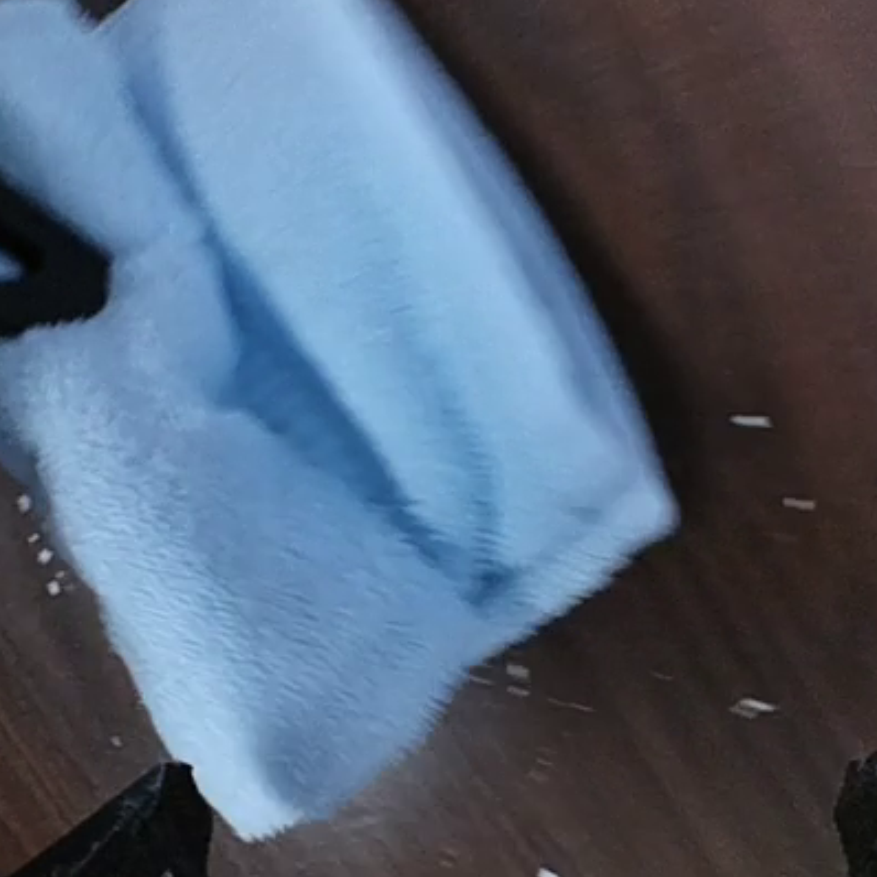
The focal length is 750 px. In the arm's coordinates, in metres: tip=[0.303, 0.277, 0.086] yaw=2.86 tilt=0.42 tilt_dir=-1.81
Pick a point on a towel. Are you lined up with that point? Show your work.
Towel: pixel (336, 452)
Spot straight below the gripper: (531, 655)
Error right in the image ≈ -0.038 m
Error up in the image ≈ 0.047 m
Image right, in the arm's axes = (cos(yaw), sin(yaw)) = (cos(2.86), sin(2.86)) = (-0.961, 0.278)
Image up, in the arm's axes = (-sin(yaw), cos(yaw)) = (-0.278, -0.961)
Move = error right × image right + error up × image up = -0.038 × (-0.961, 0.278) + 0.047 × (-0.278, -0.961) = (0.023, -0.056) m
Target = tip + move = (0.303, 0.277) + (0.023, -0.056) = (0.326, 0.221) m
Distance to move = √(0.023² + (-0.056)²) = 0.061 m
Lined up (within 0.02 m)? 0.061 ≥ 0.02, so no
